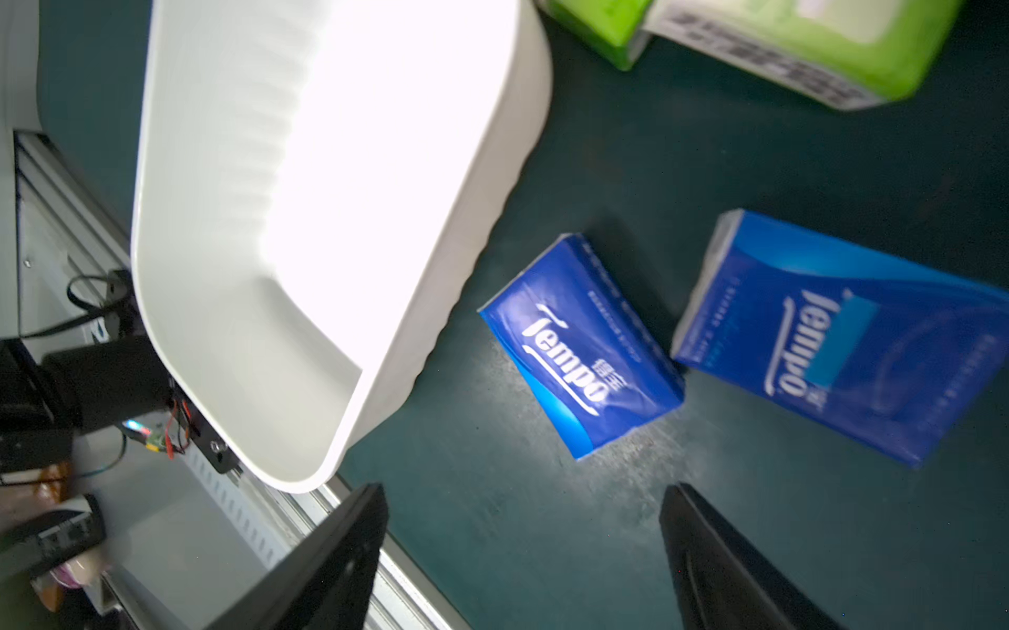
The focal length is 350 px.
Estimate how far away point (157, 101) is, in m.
0.170
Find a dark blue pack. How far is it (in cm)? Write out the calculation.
Location: (582, 348)
Endpoints: (528, 266), (635, 428)
Size in the image = sqrt((635 - 528)**2 + (428 - 266)**2) = 194 px
Actual size ~ 7.5 cm
Depth = focal length * actual size / size in the image = 350 * 7.5 / 194 = 13.5 cm
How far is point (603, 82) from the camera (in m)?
0.150
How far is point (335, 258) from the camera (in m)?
0.225
